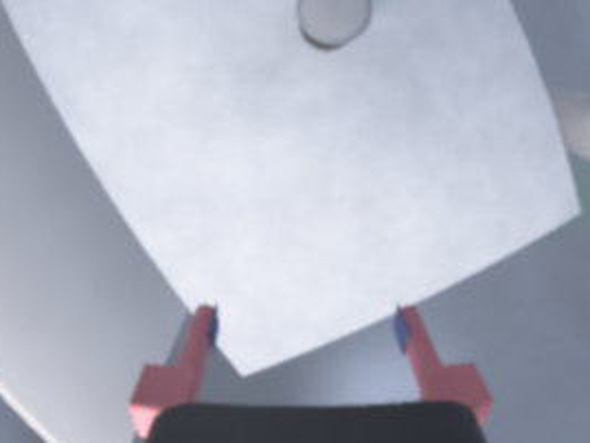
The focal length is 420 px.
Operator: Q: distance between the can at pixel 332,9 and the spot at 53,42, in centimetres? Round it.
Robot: 33
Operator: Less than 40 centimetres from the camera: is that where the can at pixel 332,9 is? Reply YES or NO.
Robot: YES.
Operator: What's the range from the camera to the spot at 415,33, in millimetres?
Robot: 378
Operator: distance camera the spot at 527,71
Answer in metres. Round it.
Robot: 0.38
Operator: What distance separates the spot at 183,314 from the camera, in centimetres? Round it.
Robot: 86
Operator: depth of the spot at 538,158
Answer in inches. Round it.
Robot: 16
